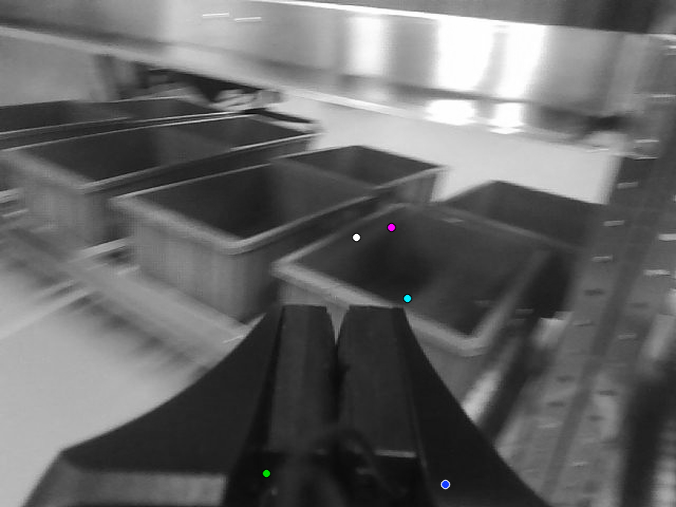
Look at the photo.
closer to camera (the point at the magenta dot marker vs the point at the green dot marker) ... The point at the green dot marker.
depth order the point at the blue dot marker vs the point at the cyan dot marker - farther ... The point at the cyan dot marker.
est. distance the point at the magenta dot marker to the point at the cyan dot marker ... 23.3 cm.
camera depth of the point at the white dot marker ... 116.6 cm.
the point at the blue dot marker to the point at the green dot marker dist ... 2.7 cm.
